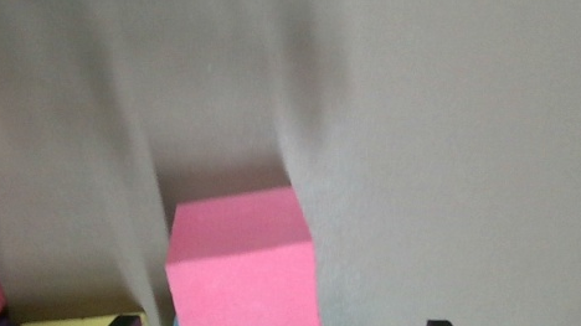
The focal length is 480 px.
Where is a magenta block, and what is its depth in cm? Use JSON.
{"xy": [242, 280], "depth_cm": 18.3}
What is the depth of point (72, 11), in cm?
20.3
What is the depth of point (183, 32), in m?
0.213
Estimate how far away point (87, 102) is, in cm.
21.5
